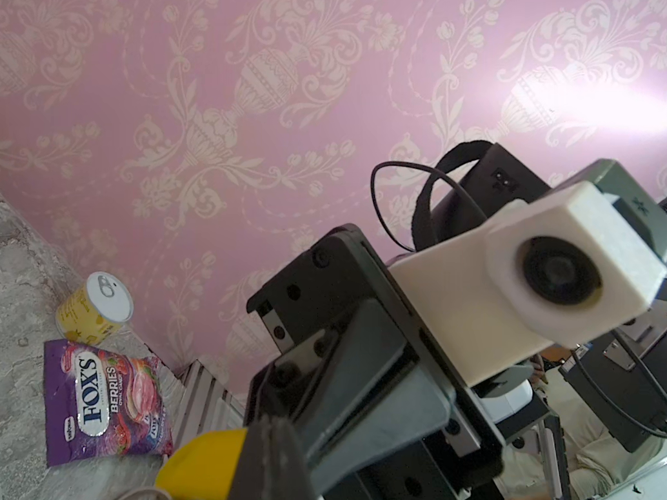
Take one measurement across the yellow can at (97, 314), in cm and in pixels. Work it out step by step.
Real size ≈ 6.7 cm
Opposite edges: (77, 289), (112, 332)
Apparent size = sqrt((112 - 77)^2 + (332 - 289)^2) = 55 px
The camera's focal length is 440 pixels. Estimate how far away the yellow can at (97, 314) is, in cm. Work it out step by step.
Depth = focal length * real size / apparent size = 440 * 6.7 / 55 = 53.6 cm
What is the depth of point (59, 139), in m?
0.676
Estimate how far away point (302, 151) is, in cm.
66.3
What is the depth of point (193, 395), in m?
0.689
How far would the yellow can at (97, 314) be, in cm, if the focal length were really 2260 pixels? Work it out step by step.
Depth = focal length * real size / apparent size = 2260 * 6.7 / 55 = 275.3 cm
